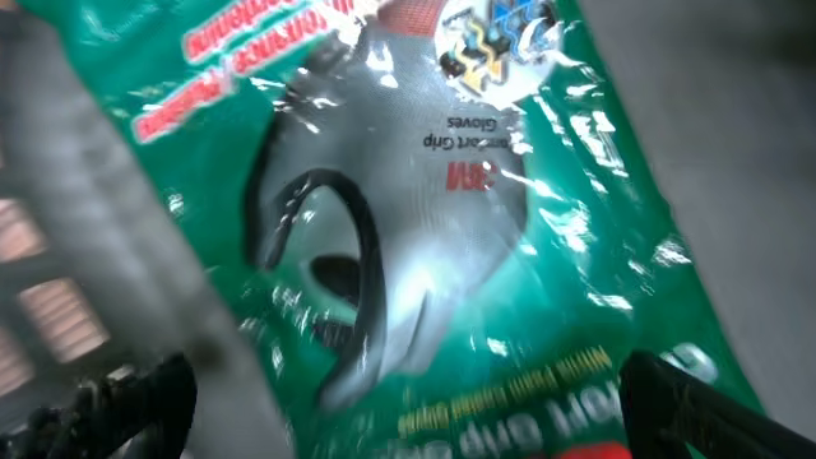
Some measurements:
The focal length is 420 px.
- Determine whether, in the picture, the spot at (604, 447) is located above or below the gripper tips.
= below
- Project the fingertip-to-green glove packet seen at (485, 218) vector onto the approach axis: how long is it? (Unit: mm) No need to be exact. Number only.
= 33
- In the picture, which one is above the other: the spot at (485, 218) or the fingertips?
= the spot at (485, 218)
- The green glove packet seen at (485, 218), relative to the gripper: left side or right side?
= right
